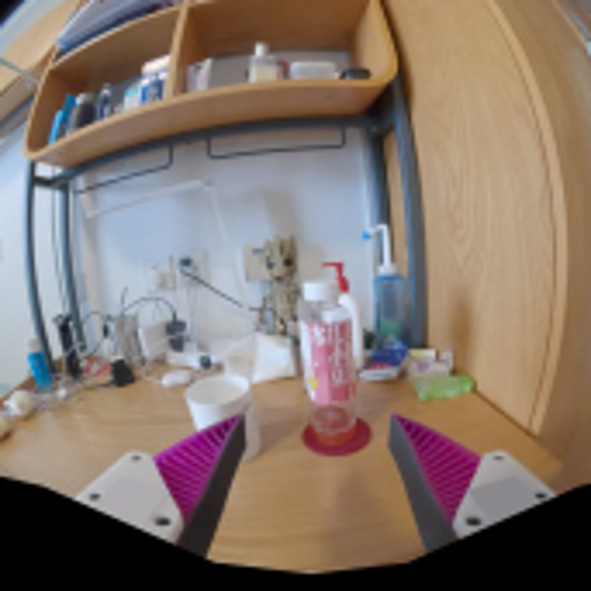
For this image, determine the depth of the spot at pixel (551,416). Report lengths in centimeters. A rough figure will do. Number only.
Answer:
23
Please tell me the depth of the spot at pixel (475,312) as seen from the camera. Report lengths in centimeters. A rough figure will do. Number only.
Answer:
39
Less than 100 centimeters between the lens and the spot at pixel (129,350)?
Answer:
yes
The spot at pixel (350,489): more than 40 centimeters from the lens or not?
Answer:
no
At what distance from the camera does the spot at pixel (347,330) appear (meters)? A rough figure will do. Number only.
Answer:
0.31
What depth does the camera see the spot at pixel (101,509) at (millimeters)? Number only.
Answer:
57
